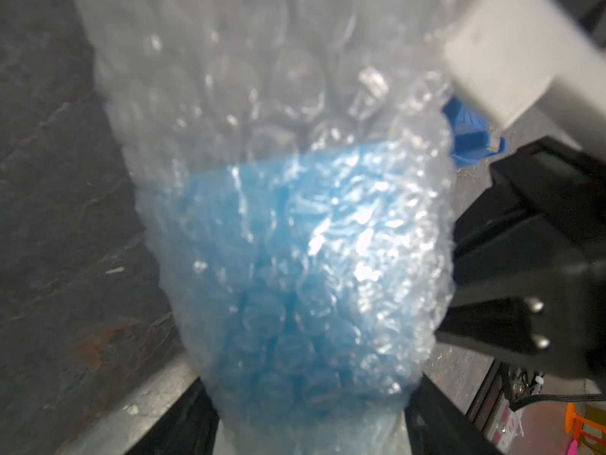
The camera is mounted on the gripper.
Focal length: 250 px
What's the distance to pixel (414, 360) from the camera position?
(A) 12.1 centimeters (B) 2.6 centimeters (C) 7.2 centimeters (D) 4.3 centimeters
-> C
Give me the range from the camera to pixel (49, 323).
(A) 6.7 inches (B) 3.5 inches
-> B
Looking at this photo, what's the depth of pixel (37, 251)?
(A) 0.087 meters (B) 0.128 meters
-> A
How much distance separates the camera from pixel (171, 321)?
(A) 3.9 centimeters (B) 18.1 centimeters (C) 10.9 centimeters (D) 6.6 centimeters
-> C
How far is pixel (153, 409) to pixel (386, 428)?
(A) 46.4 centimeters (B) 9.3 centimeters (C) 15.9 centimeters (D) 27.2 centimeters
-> B
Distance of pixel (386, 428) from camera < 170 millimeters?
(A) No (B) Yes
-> B
